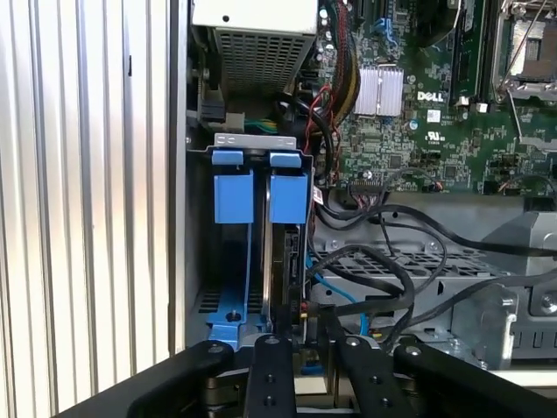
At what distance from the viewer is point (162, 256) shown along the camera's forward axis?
13.38 inches

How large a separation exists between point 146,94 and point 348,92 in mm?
189

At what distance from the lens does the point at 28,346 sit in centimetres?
33.0

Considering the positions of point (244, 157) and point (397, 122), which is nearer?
point (244, 157)

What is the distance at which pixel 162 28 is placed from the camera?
0.32 meters

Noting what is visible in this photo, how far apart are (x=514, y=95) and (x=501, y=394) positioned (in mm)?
346

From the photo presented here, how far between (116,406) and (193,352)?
2.8 cm

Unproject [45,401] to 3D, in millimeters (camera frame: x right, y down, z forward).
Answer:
(-232, 192, 337)

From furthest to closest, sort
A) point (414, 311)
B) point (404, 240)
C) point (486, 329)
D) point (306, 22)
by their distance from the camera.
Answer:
1. point (404, 240)
2. point (414, 311)
3. point (486, 329)
4. point (306, 22)

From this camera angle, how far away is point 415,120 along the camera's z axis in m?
0.33

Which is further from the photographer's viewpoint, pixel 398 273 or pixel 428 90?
pixel 428 90

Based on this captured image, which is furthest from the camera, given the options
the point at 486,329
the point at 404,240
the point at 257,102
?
the point at 404,240

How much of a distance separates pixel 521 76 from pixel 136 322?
1.480 ft

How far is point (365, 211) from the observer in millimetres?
328

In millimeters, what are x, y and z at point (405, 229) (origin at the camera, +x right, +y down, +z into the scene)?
(131, 21, 356)

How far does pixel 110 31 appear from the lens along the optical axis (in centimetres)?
31.6

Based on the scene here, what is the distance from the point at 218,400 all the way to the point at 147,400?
0.92 inches

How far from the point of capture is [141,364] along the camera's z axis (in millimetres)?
346

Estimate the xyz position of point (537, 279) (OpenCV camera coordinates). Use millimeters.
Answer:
(175, 48, 233)

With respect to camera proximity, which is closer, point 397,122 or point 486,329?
point 486,329

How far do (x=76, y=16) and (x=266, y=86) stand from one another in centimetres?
19.1

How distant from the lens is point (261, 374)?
89 mm

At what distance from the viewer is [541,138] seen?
352 millimetres
